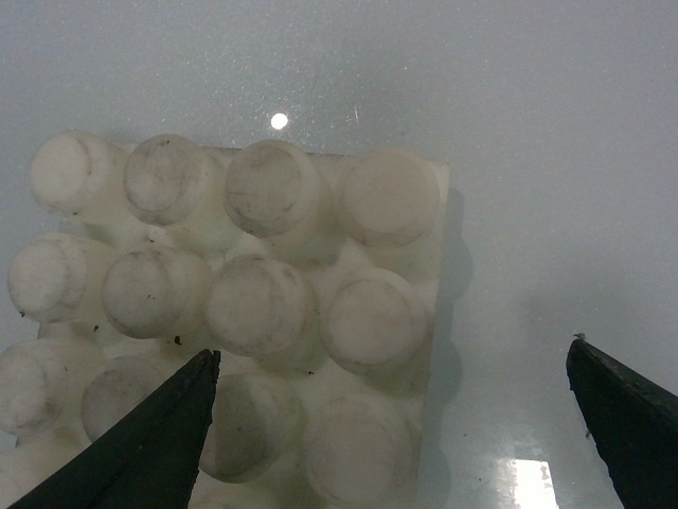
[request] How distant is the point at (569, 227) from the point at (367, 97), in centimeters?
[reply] It comes to 7.9 centimeters.
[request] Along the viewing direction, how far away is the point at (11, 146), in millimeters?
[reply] I'd estimate 175 millimeters.
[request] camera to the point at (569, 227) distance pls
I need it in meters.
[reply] The depth is 0.128 meters.
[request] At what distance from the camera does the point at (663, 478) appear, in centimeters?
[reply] About 7.3 centimeters from the camera.
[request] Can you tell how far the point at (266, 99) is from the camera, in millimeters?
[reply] It's about 155 millimeters away.
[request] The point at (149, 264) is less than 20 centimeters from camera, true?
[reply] Yep.
